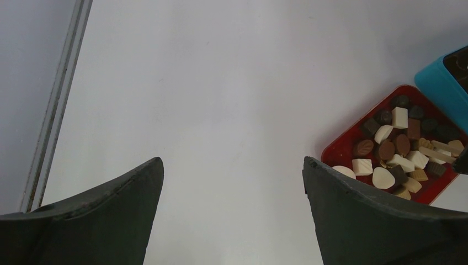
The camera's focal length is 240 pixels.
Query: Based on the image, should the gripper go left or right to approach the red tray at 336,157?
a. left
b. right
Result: b
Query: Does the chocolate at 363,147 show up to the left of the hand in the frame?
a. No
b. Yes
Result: a
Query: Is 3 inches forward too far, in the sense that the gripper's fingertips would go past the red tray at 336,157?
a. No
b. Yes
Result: a
